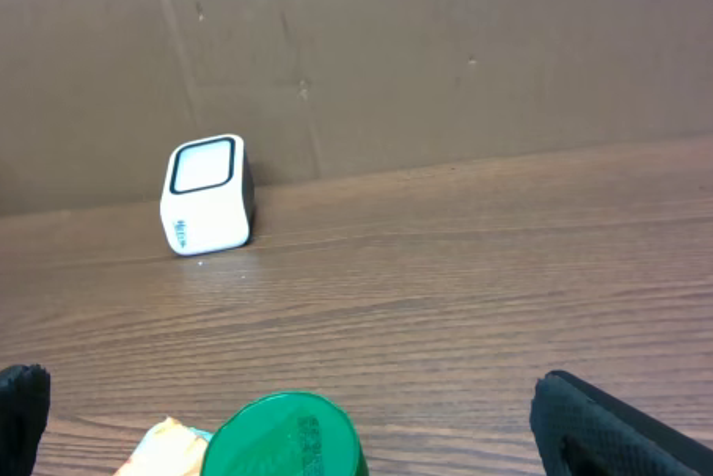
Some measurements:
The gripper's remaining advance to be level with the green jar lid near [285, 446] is 7.4 cm.
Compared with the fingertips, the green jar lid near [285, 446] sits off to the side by 0.3 cm to the left.
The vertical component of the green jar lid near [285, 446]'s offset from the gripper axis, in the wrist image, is 10.1 cm down.
